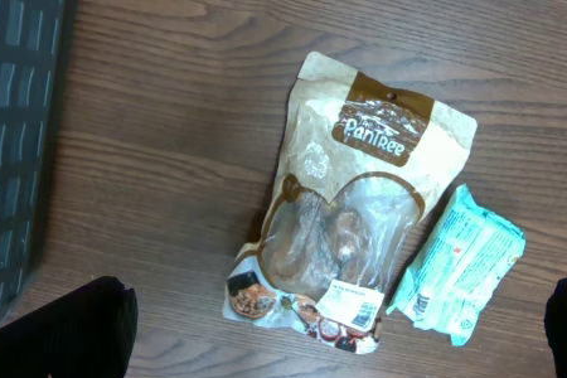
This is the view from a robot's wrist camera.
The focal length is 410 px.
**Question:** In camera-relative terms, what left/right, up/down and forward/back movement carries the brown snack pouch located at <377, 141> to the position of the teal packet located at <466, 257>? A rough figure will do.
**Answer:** Right 7 cm, down 10 cm, forward 0 cm.

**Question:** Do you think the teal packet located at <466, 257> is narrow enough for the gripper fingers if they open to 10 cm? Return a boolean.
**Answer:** True

